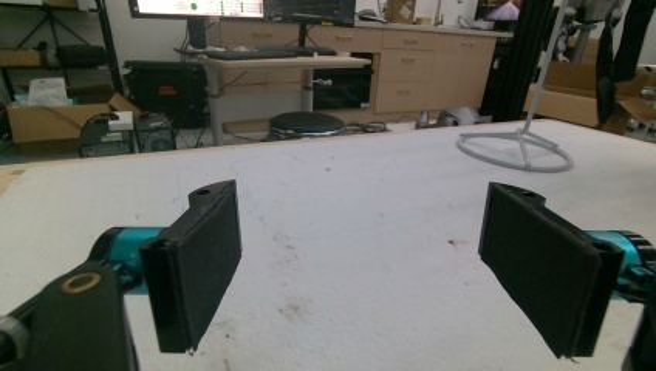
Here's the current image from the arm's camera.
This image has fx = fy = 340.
Find the depth of the spot at column 331, row 180. Give it in mm. No need to be exact.
Answer:
321 mm
i need the depth for the spot at column 160, row 76
Give it in mm. No need to be exact.
Answer:
2136 mm
Tell me the distance from the viewpoint to the spot at column 75, row 240. Give it in mm. No need to be exact.
Answer:
203 mm
i need the depth for the spot at column 347, row 266
Give it in mm. No need to be exact.
Answer:
201 mm
